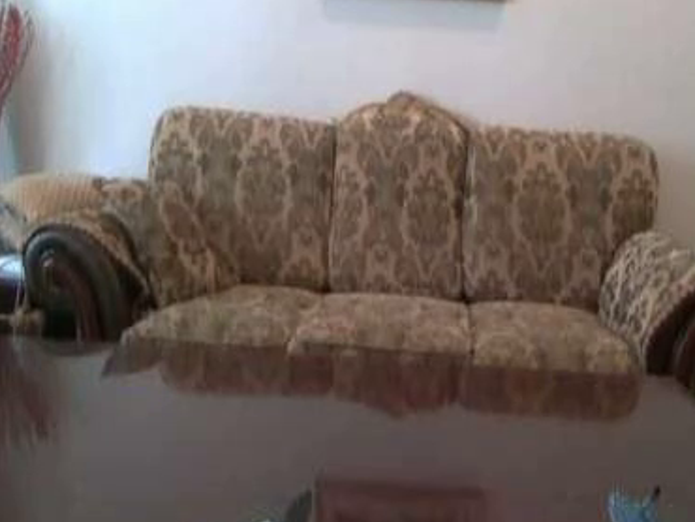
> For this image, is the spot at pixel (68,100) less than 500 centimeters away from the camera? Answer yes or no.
yes
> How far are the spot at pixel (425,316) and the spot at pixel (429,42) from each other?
about 108.4 centimeters
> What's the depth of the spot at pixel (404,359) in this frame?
about 154.6 centimeters
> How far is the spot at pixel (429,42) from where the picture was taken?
about 271.4 centimeters
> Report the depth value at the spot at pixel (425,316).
about 206.5 centimeters
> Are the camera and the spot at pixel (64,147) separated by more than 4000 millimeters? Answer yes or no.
no
